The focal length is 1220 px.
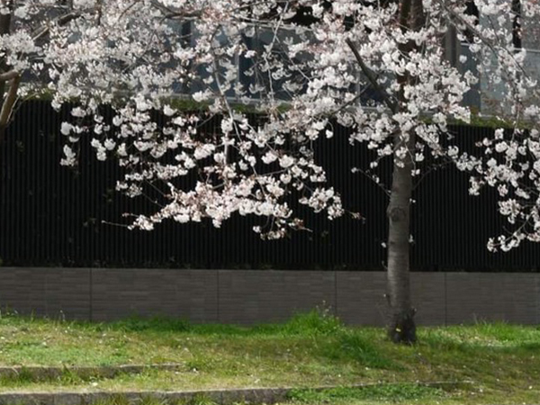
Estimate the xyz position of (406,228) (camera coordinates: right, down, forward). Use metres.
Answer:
(1.68, 0.32, 15.07)

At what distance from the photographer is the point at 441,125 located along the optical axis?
52.0 feet

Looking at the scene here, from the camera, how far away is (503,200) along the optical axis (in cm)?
2043

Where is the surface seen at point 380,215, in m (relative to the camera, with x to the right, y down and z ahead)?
(1.77, 0.21, 19.63)

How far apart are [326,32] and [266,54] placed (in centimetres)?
145

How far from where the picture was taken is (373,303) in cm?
1926

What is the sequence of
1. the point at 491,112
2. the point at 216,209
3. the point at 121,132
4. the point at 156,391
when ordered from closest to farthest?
the point at 156,391 < the point at 216,209 < the point at 121,132 < the point at 491,112

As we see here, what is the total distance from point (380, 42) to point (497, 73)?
4321 mm

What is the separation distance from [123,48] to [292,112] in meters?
2.33

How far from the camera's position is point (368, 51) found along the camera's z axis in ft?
46.6

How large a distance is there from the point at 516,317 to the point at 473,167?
2.64m

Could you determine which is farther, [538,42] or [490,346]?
[538,42]

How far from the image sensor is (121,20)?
48.1 feet

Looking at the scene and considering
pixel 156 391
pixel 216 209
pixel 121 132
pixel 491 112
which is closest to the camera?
pixel 156 391

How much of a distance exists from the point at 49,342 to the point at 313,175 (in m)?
5.59

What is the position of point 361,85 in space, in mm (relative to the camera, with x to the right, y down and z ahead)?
(1487, -1913, 19877)

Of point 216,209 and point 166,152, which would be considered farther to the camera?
point 166,152

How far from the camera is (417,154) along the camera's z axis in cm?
1680

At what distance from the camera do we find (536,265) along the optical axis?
68.3ft

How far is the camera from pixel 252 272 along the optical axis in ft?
60.9

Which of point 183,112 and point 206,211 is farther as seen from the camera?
point 183,112

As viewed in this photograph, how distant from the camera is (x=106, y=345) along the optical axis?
13.1 m

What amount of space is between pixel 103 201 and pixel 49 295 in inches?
62.7
